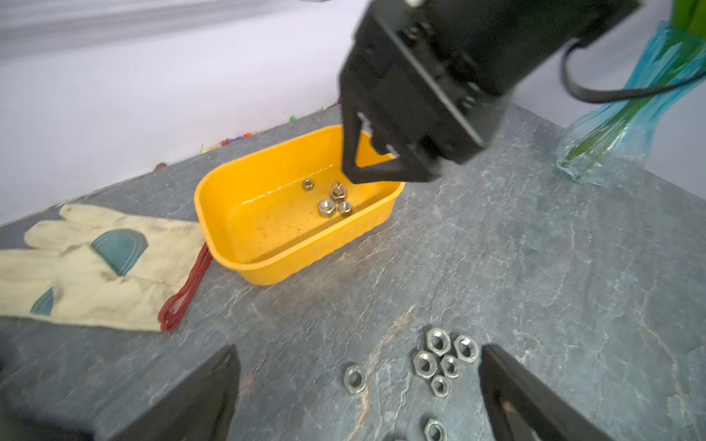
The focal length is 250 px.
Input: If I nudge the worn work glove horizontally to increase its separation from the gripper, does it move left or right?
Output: left
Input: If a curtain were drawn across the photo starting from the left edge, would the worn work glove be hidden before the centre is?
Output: yes
